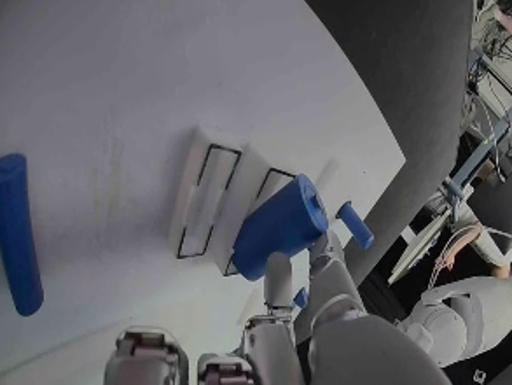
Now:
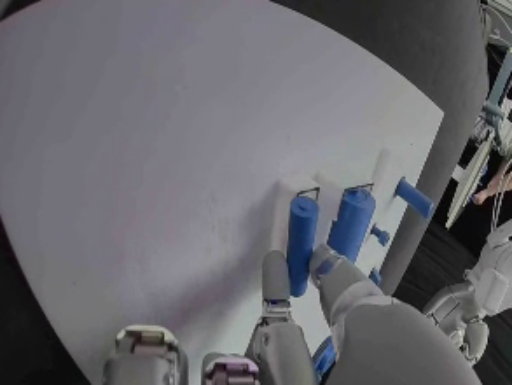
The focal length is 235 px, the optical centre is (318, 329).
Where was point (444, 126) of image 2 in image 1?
[403, 175]
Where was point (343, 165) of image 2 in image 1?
[281, 150]
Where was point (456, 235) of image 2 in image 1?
[396, 292]
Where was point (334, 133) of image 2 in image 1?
[277, 108]
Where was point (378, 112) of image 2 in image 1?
[334, 114]
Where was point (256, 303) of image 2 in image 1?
[148, 267]
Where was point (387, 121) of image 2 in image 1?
[342, 130]
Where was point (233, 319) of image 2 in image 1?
[117, 274]
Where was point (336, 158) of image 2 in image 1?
[274, 138]
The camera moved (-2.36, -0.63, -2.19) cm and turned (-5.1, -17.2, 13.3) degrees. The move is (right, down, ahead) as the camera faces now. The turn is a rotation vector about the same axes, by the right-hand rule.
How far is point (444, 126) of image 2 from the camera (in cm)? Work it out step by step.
In image 1: (403, 175)
Lens distortion: too large to triangulate
Depth by eye ≈ 28.7 cm
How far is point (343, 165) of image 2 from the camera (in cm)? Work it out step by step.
In image 1: (281, 150)
Lens distortion: too large to triangulate
Depth by eye ≈ 14.9 cm
